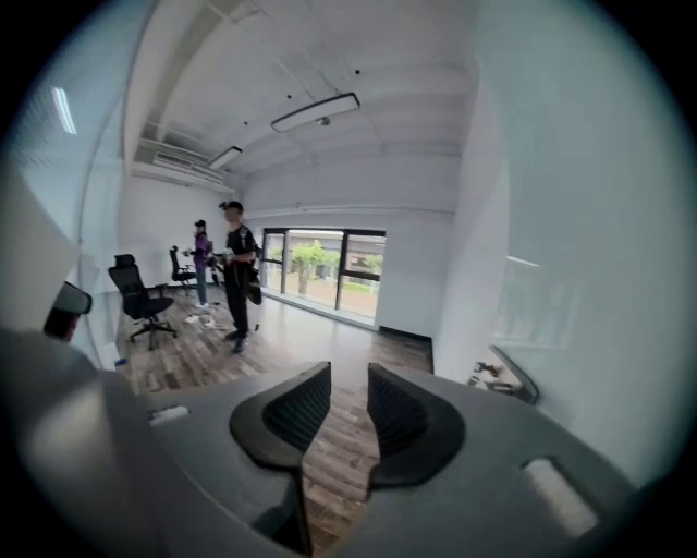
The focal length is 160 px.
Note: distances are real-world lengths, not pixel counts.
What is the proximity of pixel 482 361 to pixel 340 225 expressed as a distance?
2.98 m

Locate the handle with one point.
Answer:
[497,373]

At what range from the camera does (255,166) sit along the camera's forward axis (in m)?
3.27

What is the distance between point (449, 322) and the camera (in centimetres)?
155.4

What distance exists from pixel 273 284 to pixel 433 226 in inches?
155.07

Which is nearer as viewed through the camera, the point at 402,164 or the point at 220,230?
the point at 402,164

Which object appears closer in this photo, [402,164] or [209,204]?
[402,164]

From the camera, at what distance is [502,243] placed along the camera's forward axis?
1.992 feet

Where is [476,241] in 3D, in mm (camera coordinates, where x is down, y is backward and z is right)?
(-280, -1037, 938)

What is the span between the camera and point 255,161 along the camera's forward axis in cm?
309.4

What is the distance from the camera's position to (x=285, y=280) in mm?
4047

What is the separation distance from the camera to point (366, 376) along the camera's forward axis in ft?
5.22

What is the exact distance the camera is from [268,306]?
322.5 centimetres

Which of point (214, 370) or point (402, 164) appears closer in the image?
point (214, 370)

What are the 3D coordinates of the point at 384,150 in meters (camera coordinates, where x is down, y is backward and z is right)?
(-2.251, -2.432, 0.600)

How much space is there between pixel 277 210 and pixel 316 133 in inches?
68.21

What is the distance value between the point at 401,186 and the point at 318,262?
2.26 meters

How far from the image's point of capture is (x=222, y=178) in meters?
3.31
